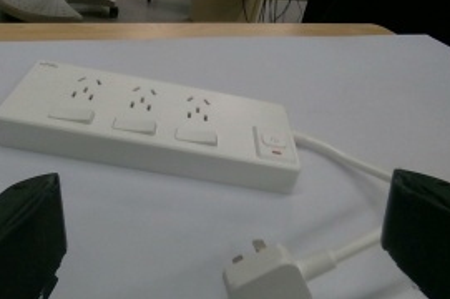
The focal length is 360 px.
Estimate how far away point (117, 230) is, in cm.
21.8
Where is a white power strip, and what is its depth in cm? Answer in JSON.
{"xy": [78, 112], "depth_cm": 25.2}
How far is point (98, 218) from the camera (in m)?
0.222
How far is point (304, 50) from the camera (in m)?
0.487
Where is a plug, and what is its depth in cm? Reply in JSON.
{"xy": [264, 278], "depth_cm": 16.6}
